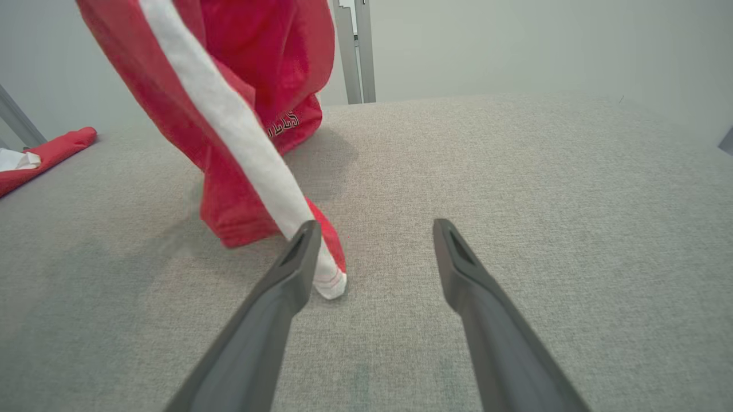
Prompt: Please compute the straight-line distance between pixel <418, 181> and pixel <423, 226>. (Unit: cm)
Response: 5.6 centimeters.

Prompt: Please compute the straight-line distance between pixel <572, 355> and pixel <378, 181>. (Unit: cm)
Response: 18.9 centimeters.

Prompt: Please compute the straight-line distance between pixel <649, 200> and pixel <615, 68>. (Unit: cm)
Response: 65.3 centimeters.

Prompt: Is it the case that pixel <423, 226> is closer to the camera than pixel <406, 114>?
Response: Yes.

